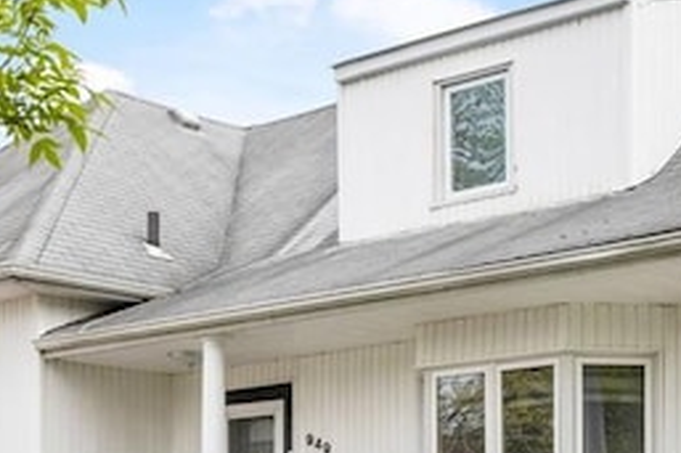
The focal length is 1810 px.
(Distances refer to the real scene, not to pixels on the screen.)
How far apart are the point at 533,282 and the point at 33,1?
601 centimetres

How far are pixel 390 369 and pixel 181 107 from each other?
715 cm

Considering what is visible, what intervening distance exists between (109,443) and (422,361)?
13.2 ft

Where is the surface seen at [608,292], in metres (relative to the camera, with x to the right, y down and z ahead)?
(2.03, 0.50, 13.64)

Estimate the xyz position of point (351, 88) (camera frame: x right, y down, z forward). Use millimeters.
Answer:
(108, -1333, 17657)

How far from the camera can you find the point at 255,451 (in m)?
17.7

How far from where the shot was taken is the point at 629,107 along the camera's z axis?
49.7ft

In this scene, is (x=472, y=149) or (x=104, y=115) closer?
(x=472, y=149)

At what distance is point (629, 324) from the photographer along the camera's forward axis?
1411 centimetres

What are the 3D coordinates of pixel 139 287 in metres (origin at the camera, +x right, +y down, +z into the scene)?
(-1.96, 0.60, 17.98)

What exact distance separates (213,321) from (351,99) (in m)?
3.25

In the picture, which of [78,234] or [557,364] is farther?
[78,234]

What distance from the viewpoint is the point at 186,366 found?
17.9 metres

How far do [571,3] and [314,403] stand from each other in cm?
446

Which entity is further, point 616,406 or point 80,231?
point 80,231

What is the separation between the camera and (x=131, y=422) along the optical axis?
1813 centimetres

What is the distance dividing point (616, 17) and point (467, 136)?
1.95 m

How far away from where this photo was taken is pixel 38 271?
17.1 metres

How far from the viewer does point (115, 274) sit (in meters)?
17.9

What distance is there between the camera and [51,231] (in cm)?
1800

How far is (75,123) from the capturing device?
7649 mm
